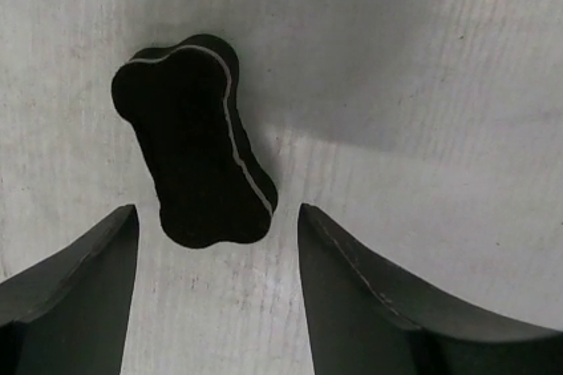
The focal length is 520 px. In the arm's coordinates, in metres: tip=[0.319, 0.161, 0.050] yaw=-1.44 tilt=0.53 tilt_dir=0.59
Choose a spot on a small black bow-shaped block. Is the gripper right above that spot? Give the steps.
Small black bow-shaped block: at (193, 141)
Where the gripper would land: (230, 185)
Offset right in the image ≈ -0.011 m
Offset up in the image ≈ 0.015 m
Image right, in the arm's axes = (cos(yaw), sin(yaw)) = (cos(-1.44), sin(-1.44)) = (0.130, -0.991)
Image up, in the arm's axes = (-sin(yaw), cos(yaw)) = (0.991, 0.130)
Move = offset right × image right + offset up × image up = -0.011 × (0.130, -0.991) + 0.015 × (0.991, 0.130) = (0.013, 0.013) m
Target = tip + move = (0.319, 0.161) + (0.013, 0.013) = (0.332, 0.174) m
Length of the move = √(0.013² + 0.013²) = 0.018 m
Lined up (within 0.02 m)? 0.018 < 0.02, so yes
